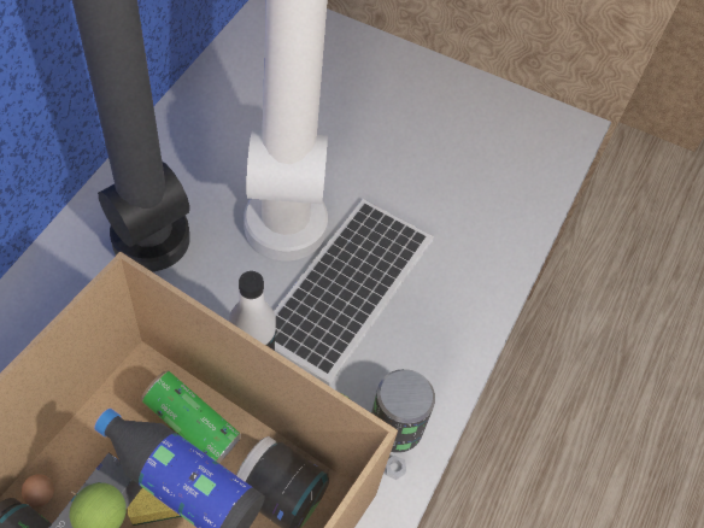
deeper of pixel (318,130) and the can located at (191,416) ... Pixel (318,130).
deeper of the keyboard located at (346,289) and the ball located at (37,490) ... The keyboard.
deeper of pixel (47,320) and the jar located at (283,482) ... Pixel (47,320).
